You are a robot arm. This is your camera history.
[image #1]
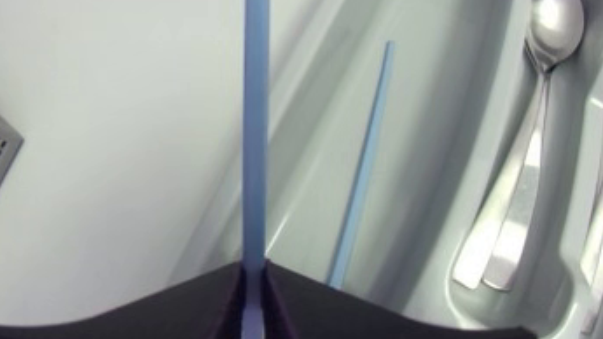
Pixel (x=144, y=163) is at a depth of 0.208 meters.
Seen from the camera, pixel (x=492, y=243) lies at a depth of 0.175 meters.
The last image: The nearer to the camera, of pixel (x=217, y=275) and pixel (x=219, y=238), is pixel (x=217, y=275).
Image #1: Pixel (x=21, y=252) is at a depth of 0.195 meters.
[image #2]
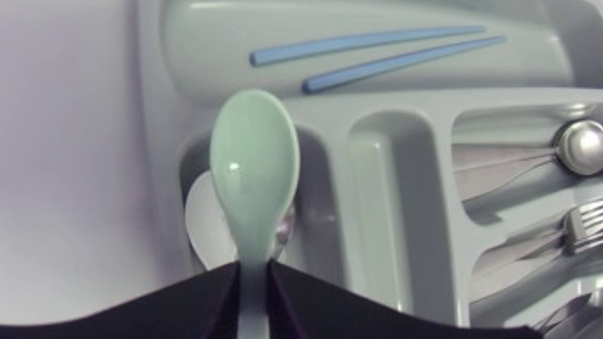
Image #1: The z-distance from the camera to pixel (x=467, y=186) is 0.140 meters.
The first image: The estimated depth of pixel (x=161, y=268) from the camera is 0.188 meters.
